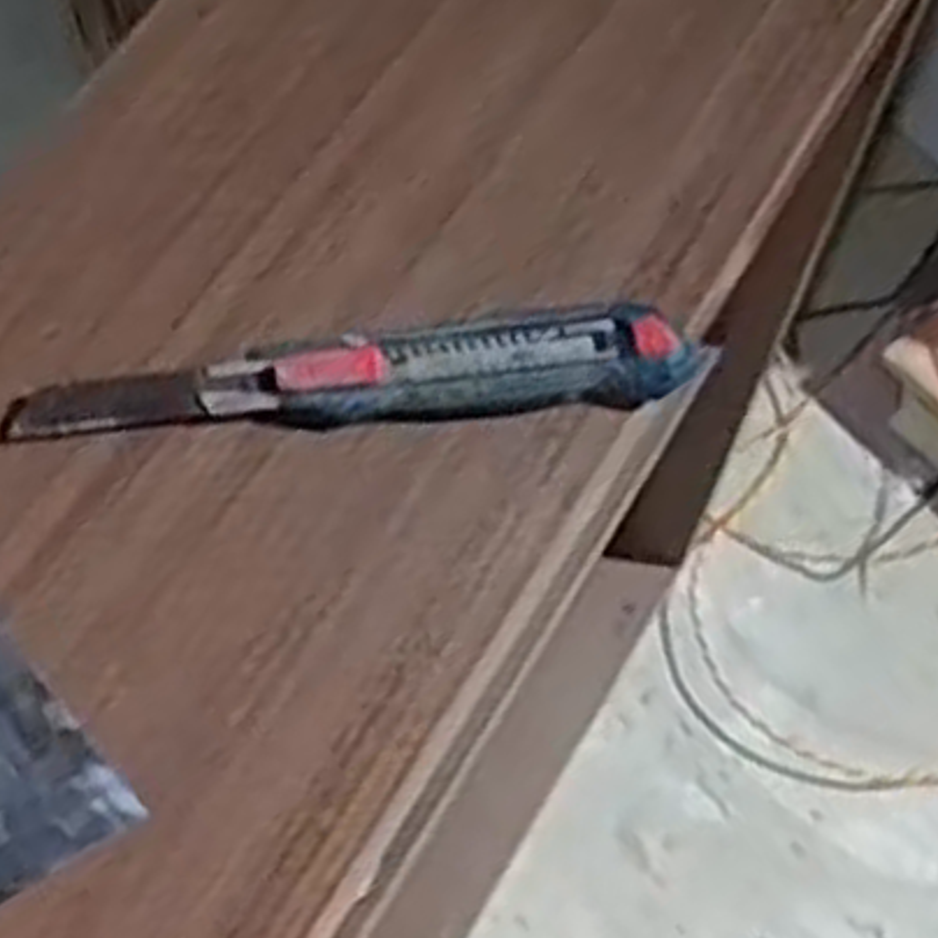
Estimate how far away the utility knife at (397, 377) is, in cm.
60.0
